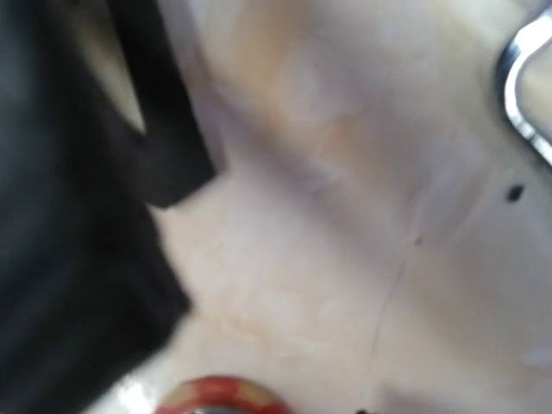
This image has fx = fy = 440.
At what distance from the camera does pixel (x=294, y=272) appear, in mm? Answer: about 108 mm
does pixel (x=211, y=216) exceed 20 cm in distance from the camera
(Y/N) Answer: N
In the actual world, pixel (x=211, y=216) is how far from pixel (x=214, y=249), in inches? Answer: about 0.3 in
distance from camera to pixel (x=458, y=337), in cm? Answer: about 10.7 cm
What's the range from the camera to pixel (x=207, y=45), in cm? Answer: about 11.5 cm
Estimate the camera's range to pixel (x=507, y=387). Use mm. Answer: about 106 mm
